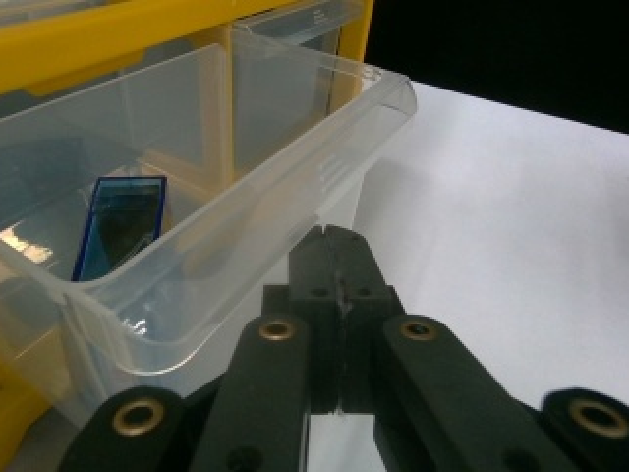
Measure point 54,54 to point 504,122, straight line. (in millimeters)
approx. 359 mm
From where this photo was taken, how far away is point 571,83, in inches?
approx. 19.3 in
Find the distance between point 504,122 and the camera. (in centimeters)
approx. 37.5 cm
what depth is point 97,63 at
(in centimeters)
approx. 11.5 cm
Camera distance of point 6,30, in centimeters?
approx. 9.3 cm
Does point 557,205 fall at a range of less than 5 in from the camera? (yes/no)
no
